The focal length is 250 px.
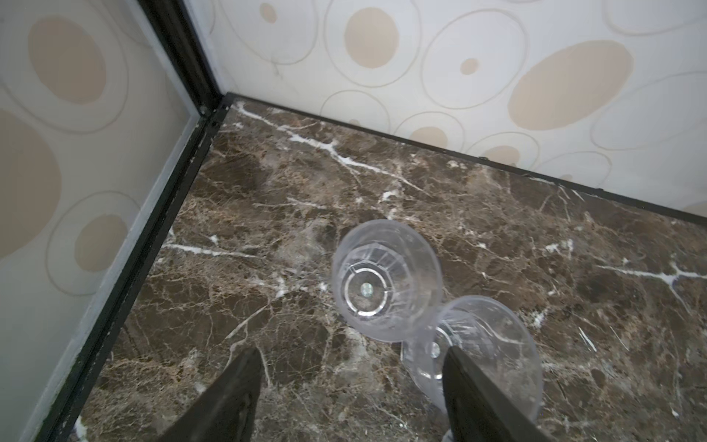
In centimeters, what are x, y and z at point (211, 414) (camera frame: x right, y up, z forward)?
(-3.6, -4.7, 6.4)

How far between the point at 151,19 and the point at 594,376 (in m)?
0.584

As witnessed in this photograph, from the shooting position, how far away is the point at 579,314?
0.949ft

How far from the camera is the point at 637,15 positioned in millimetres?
213

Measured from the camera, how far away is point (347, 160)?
0.320 m

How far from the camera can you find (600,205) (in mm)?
350

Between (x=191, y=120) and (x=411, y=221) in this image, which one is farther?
(x=191, y=120)

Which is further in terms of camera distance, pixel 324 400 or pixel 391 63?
pixel 391 63

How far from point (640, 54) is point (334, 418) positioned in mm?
429

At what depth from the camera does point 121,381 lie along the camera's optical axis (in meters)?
0.211

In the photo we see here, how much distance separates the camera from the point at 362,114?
1.150ft

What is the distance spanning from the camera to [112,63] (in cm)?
23.5

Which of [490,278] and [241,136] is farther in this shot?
[241,136]

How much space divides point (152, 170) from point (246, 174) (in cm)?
12.3

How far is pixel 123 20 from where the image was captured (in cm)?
23.8

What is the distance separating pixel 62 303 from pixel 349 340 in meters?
0.273

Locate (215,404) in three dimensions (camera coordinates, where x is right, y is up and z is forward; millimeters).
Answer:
(-36, -46, 67)
